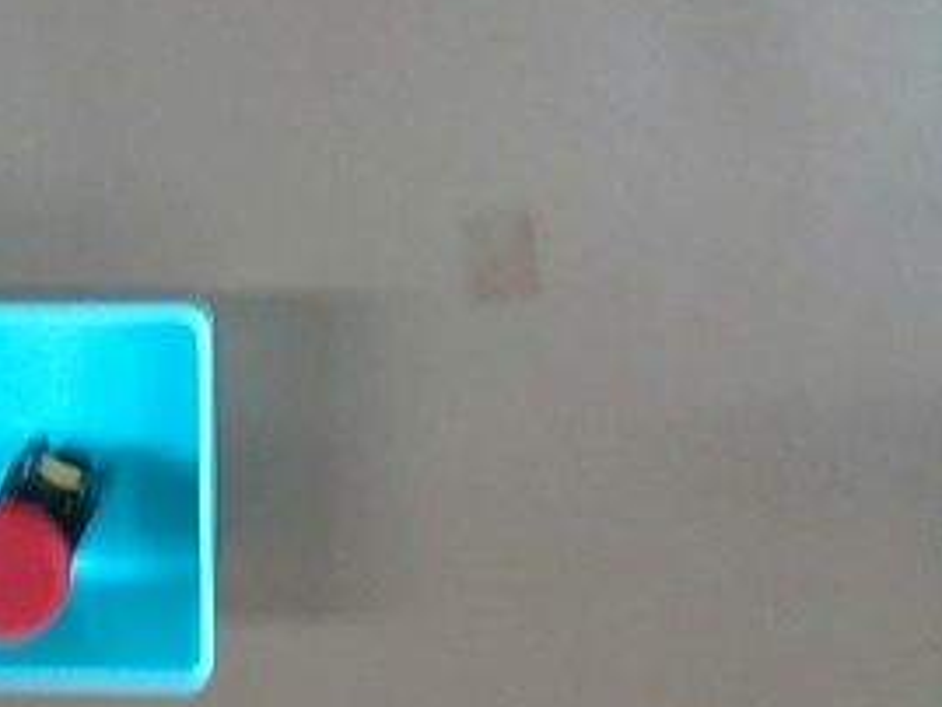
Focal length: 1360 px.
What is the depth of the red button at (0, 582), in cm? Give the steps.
Actual size ≈ 3.9 cm
Endpoints: (0, 502), (0, 642)
Size in pixels = 642 - 502 = 140 px
Distance = focal length × actual size / size in pixels = 1360 × 3.9 / 140 = 37.9 cm
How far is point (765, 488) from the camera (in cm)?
44.7
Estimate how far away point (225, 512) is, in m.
0.45
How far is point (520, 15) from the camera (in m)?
0.43
